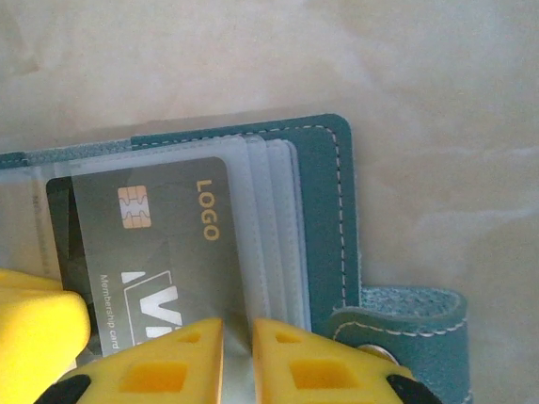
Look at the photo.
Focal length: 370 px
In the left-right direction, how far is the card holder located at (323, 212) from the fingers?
Roughly 0.019 meters to the right.

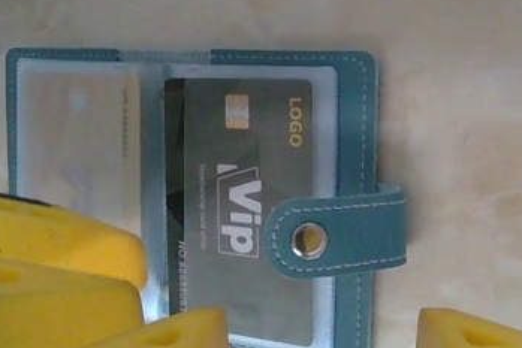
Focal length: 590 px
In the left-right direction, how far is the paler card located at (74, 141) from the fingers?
Roughly 0.093 meters to the left.

